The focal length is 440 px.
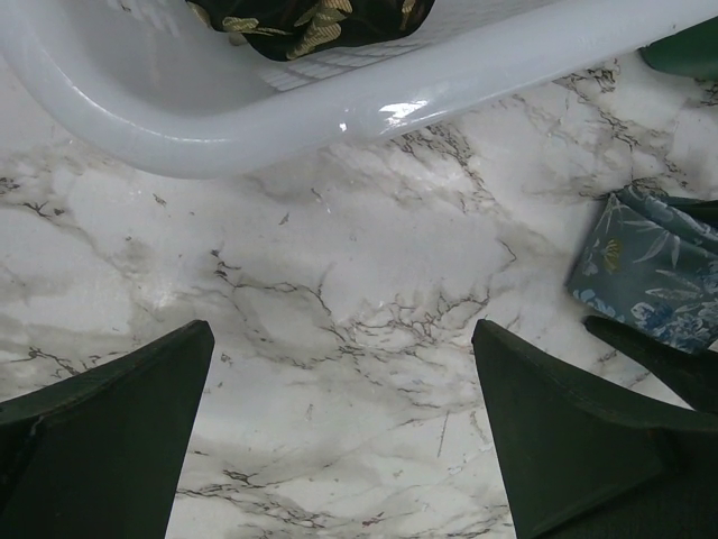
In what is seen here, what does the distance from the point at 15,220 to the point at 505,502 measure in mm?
314

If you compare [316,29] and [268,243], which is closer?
[316,29]

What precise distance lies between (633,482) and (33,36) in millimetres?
140

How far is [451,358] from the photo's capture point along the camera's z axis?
0.821 feet

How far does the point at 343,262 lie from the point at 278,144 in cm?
12.3

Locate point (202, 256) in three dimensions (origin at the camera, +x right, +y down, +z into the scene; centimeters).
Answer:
(-7.5, -0.9, 20.5)

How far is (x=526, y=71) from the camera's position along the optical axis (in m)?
0.11

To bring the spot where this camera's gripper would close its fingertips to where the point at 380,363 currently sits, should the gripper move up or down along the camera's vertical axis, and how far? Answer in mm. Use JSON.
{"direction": "down", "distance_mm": 29}

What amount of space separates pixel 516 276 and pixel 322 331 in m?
0.11

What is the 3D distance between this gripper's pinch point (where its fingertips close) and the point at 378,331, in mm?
89

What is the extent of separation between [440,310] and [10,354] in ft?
0.68

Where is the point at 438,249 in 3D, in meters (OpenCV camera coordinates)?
(0.040, -0.013, 0.232)

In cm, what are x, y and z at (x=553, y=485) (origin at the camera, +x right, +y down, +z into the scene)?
(3.9, 4.3, 8.9)

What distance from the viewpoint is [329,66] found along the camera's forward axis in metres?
0.15

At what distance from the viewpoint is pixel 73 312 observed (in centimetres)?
19.8

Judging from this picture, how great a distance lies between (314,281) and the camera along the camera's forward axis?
0.724 feet

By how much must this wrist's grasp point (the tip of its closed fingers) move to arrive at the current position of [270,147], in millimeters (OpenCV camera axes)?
(-14, -48, -48)

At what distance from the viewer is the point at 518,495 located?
0.356ft

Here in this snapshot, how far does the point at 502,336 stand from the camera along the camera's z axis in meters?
0.13

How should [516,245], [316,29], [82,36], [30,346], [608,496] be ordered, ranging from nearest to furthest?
1. [608,496]
2. [82,36]
3. [316,29]
4. [30,346]
5. [516,245]

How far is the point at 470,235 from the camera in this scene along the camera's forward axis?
23.5 centimetres

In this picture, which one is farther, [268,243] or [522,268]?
[522,268]

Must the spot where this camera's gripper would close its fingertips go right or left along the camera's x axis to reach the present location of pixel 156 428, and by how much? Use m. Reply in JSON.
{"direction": "left", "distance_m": 0.045}

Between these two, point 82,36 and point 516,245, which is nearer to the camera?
point 82,36

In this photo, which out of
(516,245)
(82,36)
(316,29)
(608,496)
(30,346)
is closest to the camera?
(608,496)

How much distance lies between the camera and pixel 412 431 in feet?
0.84

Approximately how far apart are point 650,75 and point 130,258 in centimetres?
28.3
